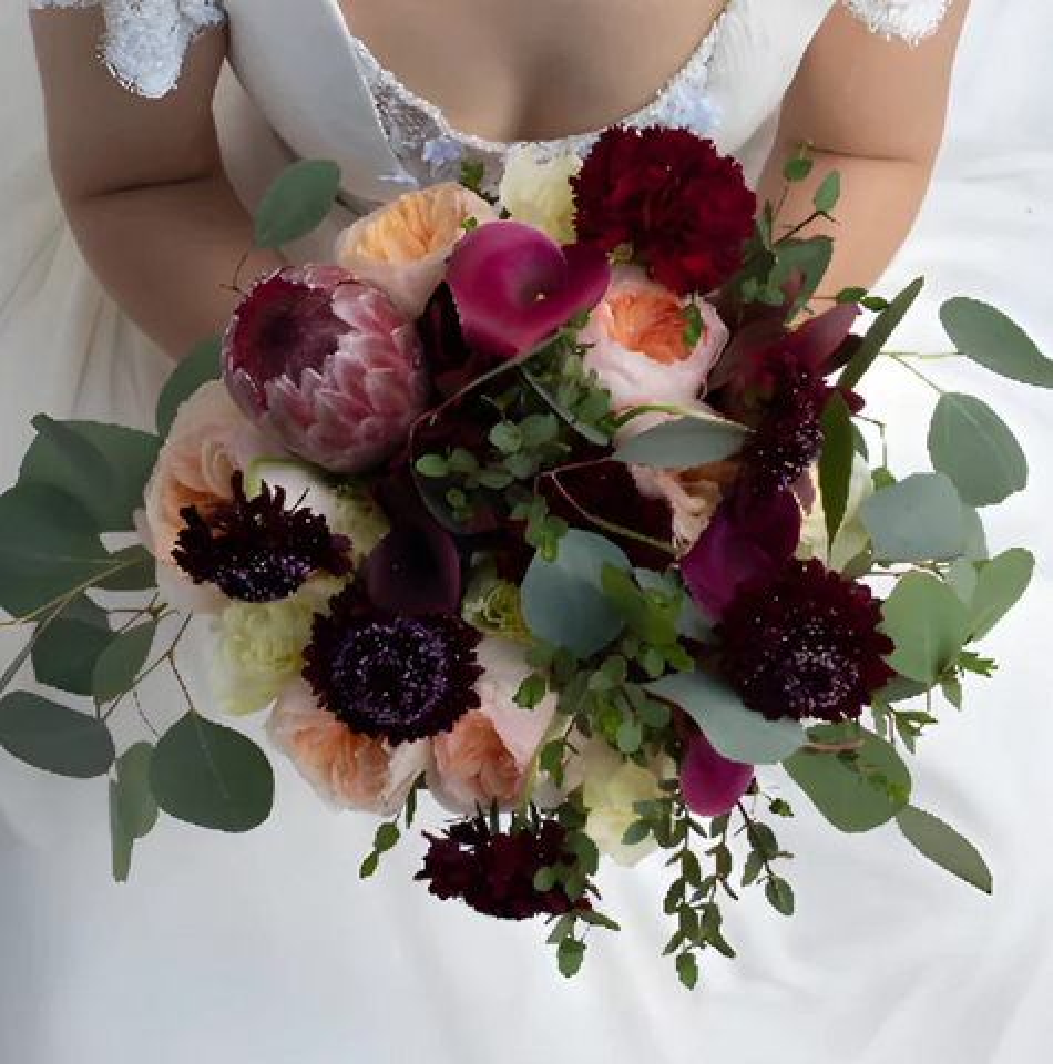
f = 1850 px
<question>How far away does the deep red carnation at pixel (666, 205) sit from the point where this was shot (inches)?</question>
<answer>28.1 in</answer>
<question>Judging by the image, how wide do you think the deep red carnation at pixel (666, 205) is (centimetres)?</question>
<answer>6.8 cm</answer>
